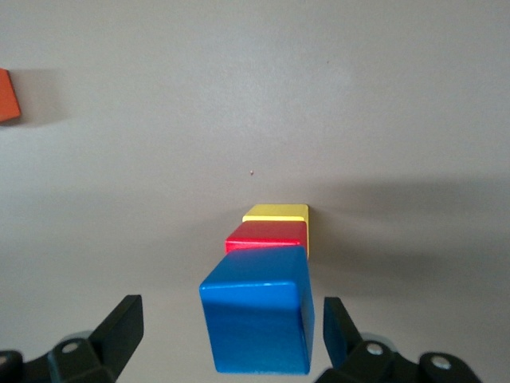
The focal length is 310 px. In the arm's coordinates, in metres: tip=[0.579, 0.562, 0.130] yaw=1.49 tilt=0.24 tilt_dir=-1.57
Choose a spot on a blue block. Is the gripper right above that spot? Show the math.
Blue block: at (259, 320)
Spot straight below the gripper: (236, 305)
Gap right in the picture ~ 0.017 m
Gap up in the picture ~ 0.004 m
Picture right, in the arm's axes = (cos(yaw), sin(yaw)) = (cos(1.49), sin(1.49)) = (0.081, 0.997)
Picture up, in the arm's axes = (-sin(yaw), cos(yaw)) = (-0.997, 0.081)
Move = gap right * picture right + gap up * picture up = 0.017 * (0.081, 0.997) + 0.004 * (-0.997, 0.081) = (-0.003, 0.017) m
Goal = tip + move = (0.579, 0.562) + (-0.003, 0.017) = (0.576, 0.579) m
Distance to move = sqrt((-0.003)**2 + 0.017**2) = 0.017 m
Lined up (within 0.02 m)? 0.017 < 0.02, so yes
